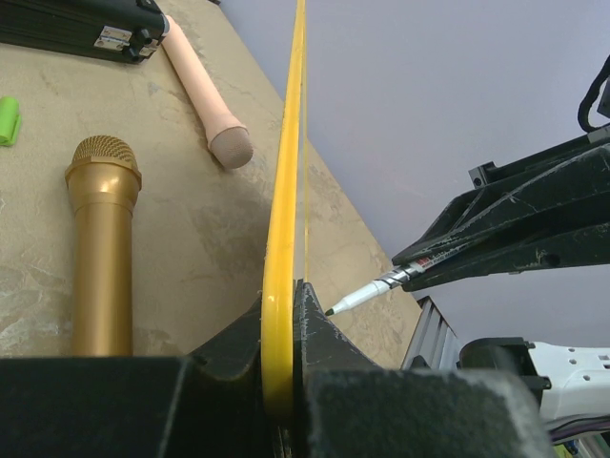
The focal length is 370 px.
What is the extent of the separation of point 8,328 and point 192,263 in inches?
5.48

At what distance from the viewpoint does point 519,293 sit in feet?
2.133

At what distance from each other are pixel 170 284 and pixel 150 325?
0.133 ft

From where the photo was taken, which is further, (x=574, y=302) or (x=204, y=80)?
(x=574, y=302)

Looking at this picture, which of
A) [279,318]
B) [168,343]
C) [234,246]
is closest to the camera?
[279,318]

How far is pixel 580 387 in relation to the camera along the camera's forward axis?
0.357 m

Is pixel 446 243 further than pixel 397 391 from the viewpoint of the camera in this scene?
Yes

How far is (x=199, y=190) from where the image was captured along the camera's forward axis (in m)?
0.383

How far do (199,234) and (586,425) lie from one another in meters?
0.682

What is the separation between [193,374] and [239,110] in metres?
0.551

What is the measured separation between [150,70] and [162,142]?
0.379 feet

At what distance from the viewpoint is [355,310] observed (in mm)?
498

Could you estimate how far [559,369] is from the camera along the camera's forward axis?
0.371 m

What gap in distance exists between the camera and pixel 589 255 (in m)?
0.196

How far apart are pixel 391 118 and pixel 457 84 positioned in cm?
12.1

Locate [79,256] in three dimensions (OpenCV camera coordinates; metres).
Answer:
(-0.145, 0.015, 0.230)

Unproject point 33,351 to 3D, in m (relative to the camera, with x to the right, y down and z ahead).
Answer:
(-0.154, 0.066, 0.204)

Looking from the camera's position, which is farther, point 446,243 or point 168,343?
point 168,343

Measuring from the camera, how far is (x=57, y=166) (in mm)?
274

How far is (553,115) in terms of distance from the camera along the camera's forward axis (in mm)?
569

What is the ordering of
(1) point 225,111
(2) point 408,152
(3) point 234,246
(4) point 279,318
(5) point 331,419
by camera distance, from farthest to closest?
(2) point 408,152
(1) point 225,111
(3) point 234,246
(4) point 279,318
(5) point 331,419

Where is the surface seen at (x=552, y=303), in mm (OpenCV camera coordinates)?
(415, 123, 633)

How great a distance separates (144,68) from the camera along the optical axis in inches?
16.63
